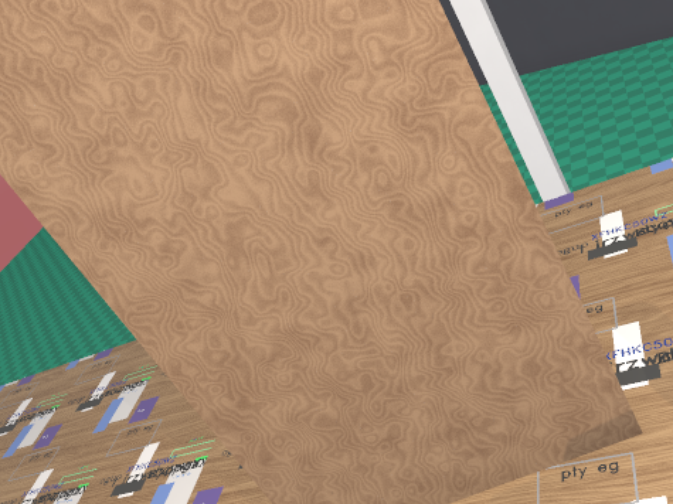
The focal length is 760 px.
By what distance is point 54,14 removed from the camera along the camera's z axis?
0.44 m

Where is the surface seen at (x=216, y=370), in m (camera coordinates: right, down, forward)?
(-0.089, 0.088, 0.564)

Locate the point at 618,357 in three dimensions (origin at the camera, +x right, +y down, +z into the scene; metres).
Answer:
(0.245, 0.092, 0.664)

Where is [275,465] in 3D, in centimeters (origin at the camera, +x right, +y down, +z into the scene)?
(-4.9, 17.1, 60.9)

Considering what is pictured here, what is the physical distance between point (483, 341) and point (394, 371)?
69mm

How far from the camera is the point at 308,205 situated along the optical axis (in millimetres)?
498

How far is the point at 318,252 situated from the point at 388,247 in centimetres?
4.8

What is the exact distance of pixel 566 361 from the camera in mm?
555

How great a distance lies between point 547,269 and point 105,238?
0.30m

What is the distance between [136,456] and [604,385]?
602mm

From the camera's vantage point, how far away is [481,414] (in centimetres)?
58.0

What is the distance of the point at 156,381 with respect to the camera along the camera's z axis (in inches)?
42.42

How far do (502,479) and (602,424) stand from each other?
0.301ft

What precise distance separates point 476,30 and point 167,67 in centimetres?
119.0

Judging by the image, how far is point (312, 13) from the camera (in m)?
0.44

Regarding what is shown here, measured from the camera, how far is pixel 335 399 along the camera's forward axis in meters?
0.57

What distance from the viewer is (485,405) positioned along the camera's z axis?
1.889 ft

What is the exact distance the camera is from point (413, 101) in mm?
463
